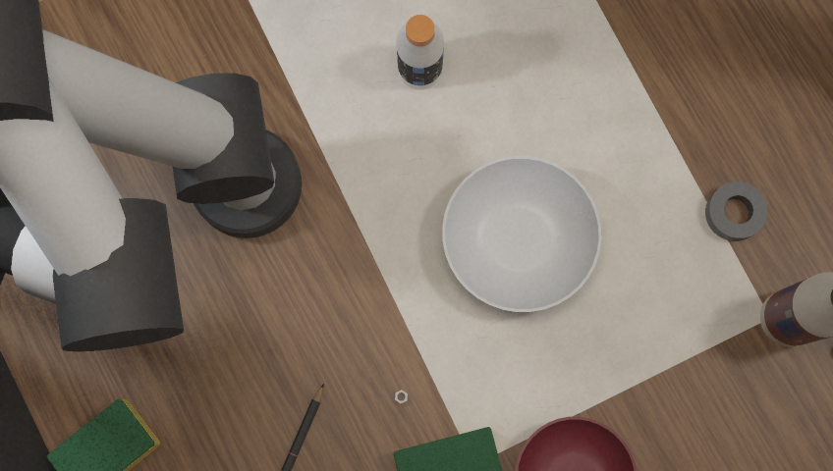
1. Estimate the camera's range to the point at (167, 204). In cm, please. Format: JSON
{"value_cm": 122.4}
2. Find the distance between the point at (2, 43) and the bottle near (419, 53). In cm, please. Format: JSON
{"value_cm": 51.0}
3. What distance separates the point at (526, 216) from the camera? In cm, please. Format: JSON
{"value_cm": 121.6}
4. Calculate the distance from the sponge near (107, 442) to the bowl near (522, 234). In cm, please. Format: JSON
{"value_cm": 49.1}
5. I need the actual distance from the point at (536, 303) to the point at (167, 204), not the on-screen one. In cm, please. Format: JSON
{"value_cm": 42.1}
